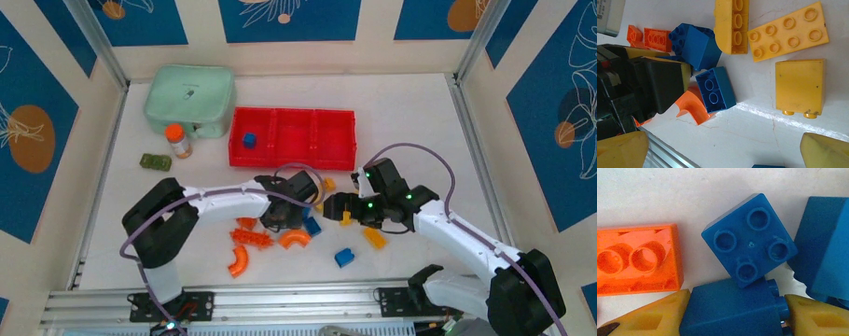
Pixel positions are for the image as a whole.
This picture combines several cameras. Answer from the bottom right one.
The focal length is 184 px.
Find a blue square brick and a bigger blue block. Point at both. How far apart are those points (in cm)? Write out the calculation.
Blue square brick: pixel (749, 240), depth ≈ 7.9 cm
Bigger blue block: pixel (842, 253), depth ≈ 7.0 cm
Gap across the image ≈ 3.6 cm
Depth gap = 7.9 − 7.0 = 0.9 cm
Total distance = √(gap across the image² + depth gap²) = √(3.6² + 0.9²) = 3.7 cm
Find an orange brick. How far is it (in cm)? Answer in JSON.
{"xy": [632, 260], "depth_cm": 8.6}
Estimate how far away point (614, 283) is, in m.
0.092
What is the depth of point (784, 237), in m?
0.079
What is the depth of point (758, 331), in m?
0.070
